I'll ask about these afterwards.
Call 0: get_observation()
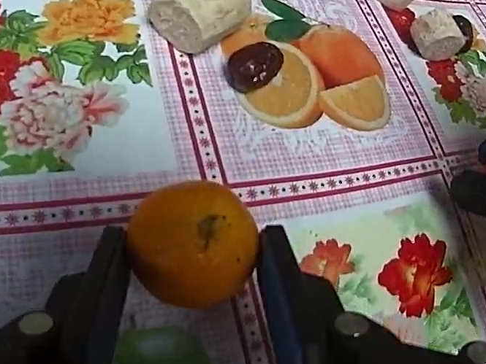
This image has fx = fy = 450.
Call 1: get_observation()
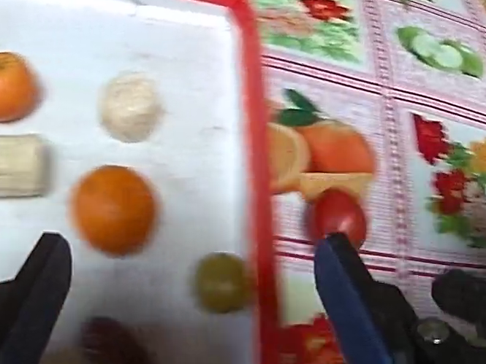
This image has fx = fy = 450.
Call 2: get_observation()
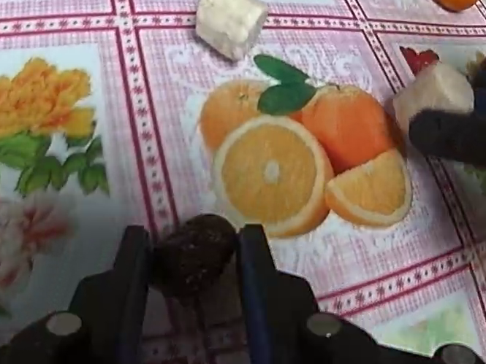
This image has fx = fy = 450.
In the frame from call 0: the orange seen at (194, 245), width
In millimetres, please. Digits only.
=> 33
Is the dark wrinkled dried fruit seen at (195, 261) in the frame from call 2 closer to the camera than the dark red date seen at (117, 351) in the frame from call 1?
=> Yes
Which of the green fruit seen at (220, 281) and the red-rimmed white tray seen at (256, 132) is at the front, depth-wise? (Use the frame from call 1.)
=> green fruit
